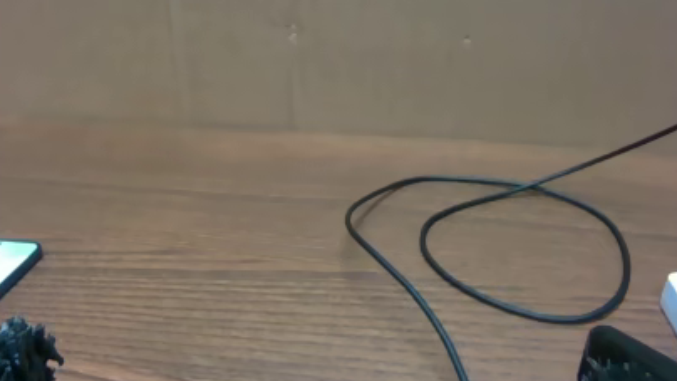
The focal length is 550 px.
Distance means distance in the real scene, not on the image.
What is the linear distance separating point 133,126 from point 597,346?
0.66 m

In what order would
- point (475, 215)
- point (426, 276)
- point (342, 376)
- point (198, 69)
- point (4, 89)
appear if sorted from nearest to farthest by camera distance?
point (342, 376) → point (426, 276) → point (475, 215) → point (198, 69) → point (4, 89)

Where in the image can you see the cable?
[453, 343]

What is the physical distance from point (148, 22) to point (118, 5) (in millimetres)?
41

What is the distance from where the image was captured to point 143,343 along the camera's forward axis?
1.157 feet

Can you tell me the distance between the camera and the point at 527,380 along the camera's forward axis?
325 mm

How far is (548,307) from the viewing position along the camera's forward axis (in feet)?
1.24

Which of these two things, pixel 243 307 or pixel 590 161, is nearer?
pixel 243 307

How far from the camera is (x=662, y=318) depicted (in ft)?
1.21

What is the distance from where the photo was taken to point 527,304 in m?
0.38

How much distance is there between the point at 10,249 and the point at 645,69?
24.01 inches

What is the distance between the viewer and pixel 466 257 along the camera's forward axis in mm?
428

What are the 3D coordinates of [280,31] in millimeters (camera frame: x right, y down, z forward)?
(-65, -179, 597)

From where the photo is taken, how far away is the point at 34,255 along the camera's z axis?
42.1 centimetres

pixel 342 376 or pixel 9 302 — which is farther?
pixel 9 302

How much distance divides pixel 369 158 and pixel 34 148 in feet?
1.28

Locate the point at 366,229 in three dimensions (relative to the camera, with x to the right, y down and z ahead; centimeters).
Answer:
(2.3, 3.2, 46.5)

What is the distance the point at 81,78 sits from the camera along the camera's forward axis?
0.67 metres
